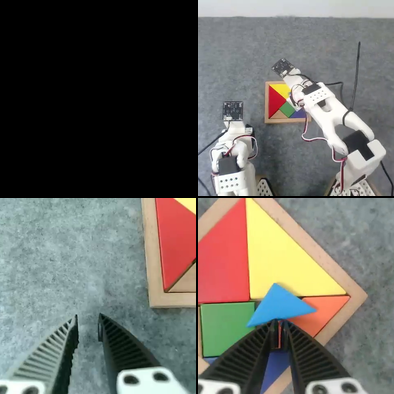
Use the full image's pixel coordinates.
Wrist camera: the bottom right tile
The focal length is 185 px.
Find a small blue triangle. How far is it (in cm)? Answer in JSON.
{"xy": [278, 304], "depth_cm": 13.1}
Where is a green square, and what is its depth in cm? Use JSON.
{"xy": [227, 326], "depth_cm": 13.1}
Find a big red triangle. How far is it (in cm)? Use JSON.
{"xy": [213, 267], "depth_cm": 12.7}
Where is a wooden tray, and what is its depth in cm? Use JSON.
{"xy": [359, 296], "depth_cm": 13.9}
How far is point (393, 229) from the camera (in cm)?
14.5
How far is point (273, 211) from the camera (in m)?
0.128
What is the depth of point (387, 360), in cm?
15.3
